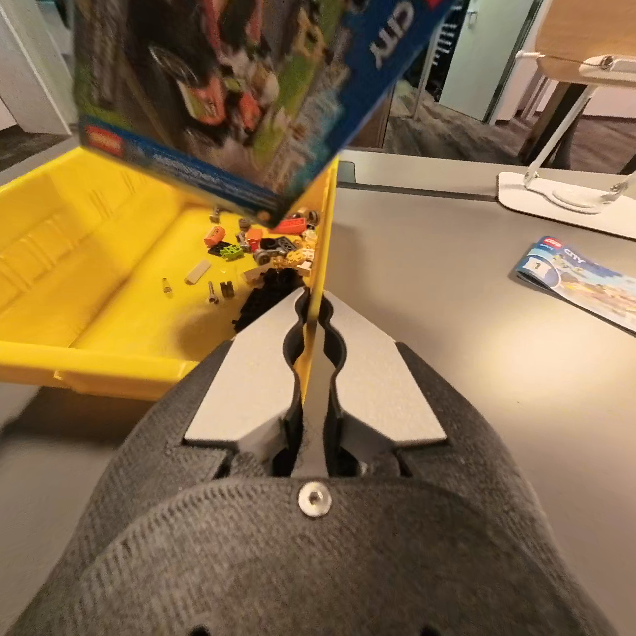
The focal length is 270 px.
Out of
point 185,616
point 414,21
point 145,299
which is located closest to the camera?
point 185,616

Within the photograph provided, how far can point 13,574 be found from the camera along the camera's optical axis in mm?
132

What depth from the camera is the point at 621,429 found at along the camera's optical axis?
19.9 cm

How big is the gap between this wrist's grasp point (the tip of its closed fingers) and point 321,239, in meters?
0.033

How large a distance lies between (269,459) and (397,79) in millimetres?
166

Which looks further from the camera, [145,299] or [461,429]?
[145,299]

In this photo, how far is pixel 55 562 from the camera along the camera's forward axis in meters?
0.135

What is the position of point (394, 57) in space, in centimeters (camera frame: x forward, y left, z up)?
(11.8, -3.4, 11.5)

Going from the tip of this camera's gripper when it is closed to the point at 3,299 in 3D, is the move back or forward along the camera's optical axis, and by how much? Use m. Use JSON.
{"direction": "forward", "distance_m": 0.019}

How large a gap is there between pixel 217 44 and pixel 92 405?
225 millimetres

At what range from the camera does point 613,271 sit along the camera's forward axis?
0.329 m

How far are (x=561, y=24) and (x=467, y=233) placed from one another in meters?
0.246

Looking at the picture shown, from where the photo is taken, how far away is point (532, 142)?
7.391ft

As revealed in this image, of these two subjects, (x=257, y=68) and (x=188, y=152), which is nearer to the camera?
(x=257, y=68)

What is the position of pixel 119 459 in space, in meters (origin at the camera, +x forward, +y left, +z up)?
(0.060, 0.045, -0.032)

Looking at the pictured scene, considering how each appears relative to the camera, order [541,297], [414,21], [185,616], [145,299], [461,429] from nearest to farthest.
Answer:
[185,616]
[461,429]
[414,21]
[145,299]
[541,297]

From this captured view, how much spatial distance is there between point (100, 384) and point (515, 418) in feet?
0.920

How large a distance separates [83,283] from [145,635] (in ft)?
0.861

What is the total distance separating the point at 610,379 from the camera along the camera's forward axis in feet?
0.741

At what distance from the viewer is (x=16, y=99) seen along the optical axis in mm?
2177

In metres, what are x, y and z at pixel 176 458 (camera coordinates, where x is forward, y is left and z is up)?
(0.060, 0.032, -0.032)

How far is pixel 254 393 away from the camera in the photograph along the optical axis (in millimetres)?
76

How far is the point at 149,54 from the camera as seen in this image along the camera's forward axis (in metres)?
0.121

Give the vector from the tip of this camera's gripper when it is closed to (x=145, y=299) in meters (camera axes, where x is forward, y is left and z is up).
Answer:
(0.097, 0.161, 0.002)

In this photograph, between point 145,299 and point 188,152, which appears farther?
point 145,299

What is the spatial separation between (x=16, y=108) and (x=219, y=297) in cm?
356.6

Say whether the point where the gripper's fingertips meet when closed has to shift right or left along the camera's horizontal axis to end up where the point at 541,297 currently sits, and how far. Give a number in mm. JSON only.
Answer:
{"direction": "right", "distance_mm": 242}
